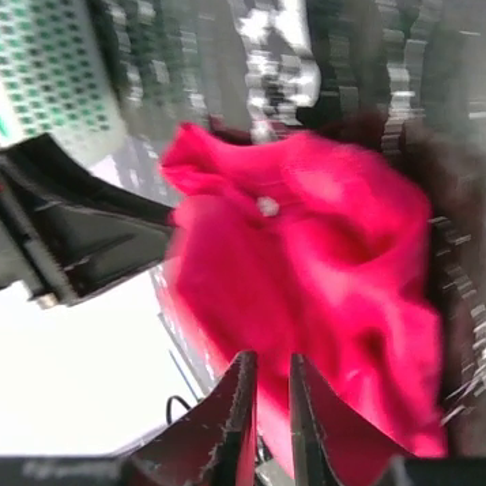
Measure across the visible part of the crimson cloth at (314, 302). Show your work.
Actual size ≈ 8.7 cm
Edges: (175, 309), (423, 298)
Apparent size = √((423 − 175)² + (309 − 298)²) = 248 px
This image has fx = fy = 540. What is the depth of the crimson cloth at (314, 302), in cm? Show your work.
Depth = focal length × actual size / apparent size = 540 × 8.7 / 248 = 18.9 cm
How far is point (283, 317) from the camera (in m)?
0.20
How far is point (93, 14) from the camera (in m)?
0.48
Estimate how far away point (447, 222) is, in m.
0.16
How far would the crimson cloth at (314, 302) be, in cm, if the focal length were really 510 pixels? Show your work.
Depth = focal length × actual size / apparent size = 510 × 8.7 / 248 = 17.9 cm
